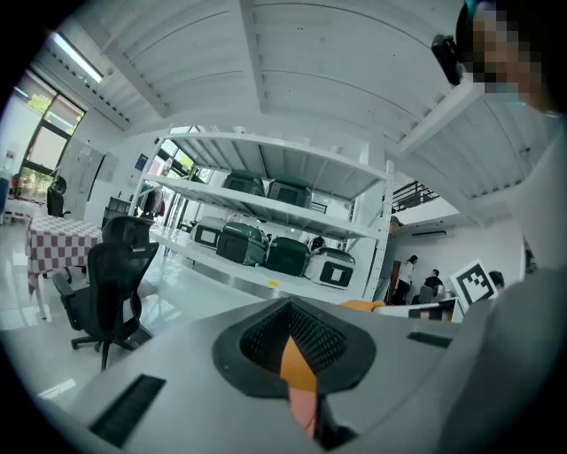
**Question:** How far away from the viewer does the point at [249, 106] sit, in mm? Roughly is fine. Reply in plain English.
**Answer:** It's roughly 1331 mm from the lens.

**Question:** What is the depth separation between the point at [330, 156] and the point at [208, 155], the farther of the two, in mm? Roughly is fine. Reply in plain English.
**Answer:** Roughly 381 mm farther from the camera.

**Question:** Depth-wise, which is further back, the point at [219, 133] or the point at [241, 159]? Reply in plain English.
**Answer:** The point at [241, 159], I'd say.

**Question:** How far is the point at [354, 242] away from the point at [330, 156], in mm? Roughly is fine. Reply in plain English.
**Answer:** That's roughly 724 mm.

